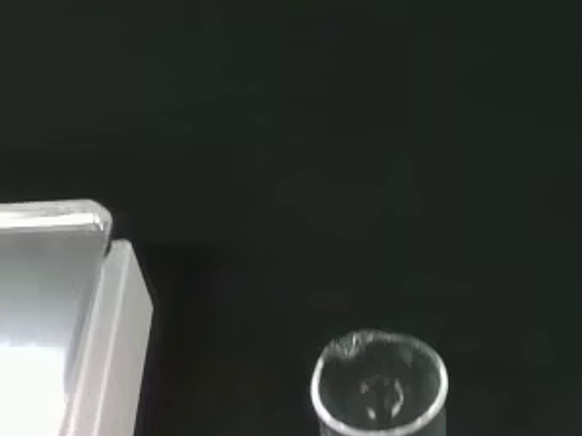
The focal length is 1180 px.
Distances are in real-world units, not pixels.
How far is the spot at pixel (227, 49) away from the spot at pixel (381, 16)?
0.101 m

What's the extra depth of the spot at pixel (70, 16) beyond the spot at pixel (198, 169)?
0.132 m

I want to know how far the spot at pixel (163, 157) is from the camera.
0.689 m

distance from the spot at pixel (321, 204) to the spot at pixel (427, 328)?
0.108 m

Need depth of the spot at pixel (427, 328) from the camera.
0.570 m

Give the 3D distance separating the spot at pixel (198, 169) and the spot at pixel (163, 157).
0.025 m

In this picture, how far from the camera is the spot at pixel (227, 49)?
0.760 m

The spot at pixel (381, 16) is it farther from camera than the spot at pixel (321, 204)? Write 1 for yes and 0 for no.
1

